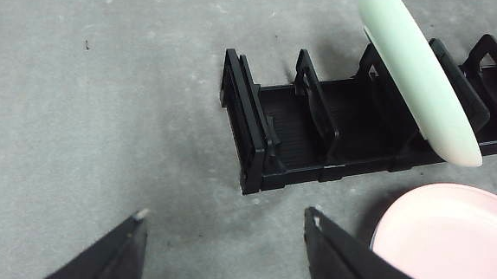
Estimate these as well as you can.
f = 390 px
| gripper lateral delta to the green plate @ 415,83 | Right by 14 cm. |
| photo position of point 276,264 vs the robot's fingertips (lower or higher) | Lower. |
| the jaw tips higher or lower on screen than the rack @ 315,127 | Lower. |
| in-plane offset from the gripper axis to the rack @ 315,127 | Right by 9 cm / down by 7 cm. |
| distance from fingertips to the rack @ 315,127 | 30 cm. |
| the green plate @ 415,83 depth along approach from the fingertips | 18 cm. |
